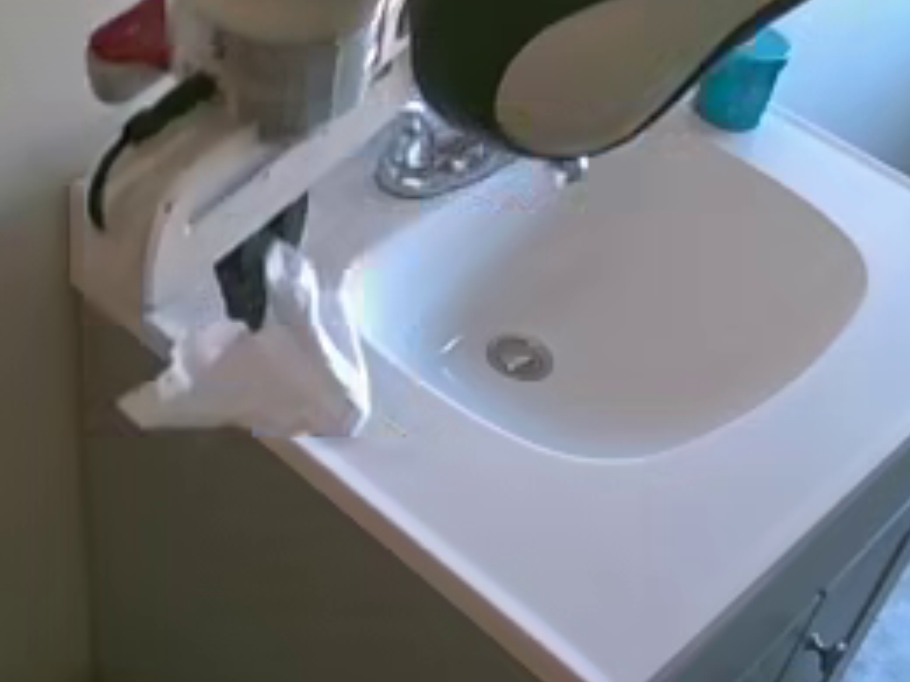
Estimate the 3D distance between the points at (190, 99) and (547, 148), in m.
0.158
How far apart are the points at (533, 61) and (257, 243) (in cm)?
25.1
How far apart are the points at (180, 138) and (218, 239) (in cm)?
6.5
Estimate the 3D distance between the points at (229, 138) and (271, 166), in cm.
4.7
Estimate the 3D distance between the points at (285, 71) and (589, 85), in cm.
14.4
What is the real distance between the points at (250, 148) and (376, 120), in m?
0.106
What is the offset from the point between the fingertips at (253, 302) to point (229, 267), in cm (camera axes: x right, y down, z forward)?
-0.8, -1.5, -3.9
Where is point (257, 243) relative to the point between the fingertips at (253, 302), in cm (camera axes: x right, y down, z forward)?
1.0, -2.5, -6.5
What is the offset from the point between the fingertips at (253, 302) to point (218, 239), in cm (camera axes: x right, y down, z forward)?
-0.1, -2.1, -11.7
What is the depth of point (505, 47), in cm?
44.1
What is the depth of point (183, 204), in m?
0.566
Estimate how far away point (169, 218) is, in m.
0.563
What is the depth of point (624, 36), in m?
0.442
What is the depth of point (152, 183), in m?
0.545
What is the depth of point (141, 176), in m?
0.546
